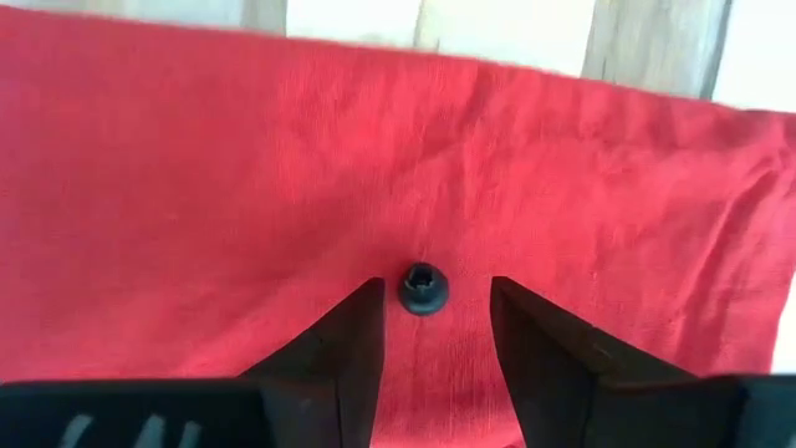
Q1. I need the red cloth at column 187, row 174 at the small dark knob at column 422, row 288. Do I move it left or right in the picture?
A1. Right

Q2. On screen, must the red cloth at column 187, row 174 move down or up to reach the small dark knob at column 422, row 288?
A2. Down

